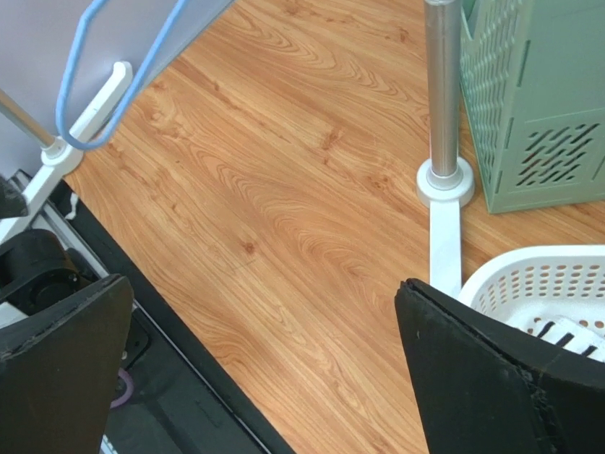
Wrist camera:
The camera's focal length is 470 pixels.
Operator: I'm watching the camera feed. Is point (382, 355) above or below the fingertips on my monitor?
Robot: Below
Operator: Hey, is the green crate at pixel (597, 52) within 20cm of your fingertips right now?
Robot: No
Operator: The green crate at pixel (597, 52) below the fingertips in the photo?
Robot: No
